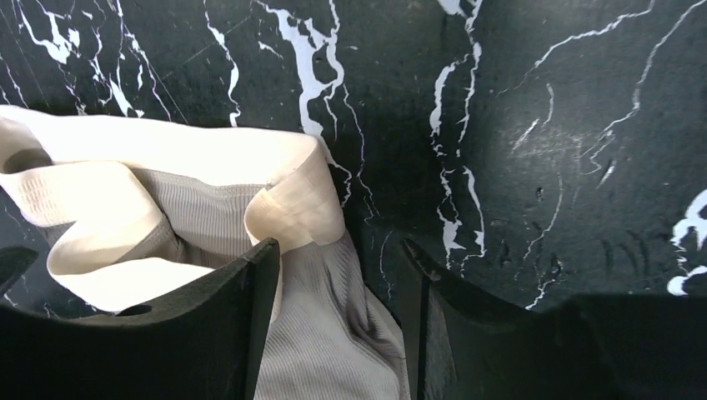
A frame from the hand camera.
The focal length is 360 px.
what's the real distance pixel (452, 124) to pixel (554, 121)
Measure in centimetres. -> 3.6 cm
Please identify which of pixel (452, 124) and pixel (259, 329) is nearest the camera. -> Pixel (259, 329)
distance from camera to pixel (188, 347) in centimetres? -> 6.4 cm
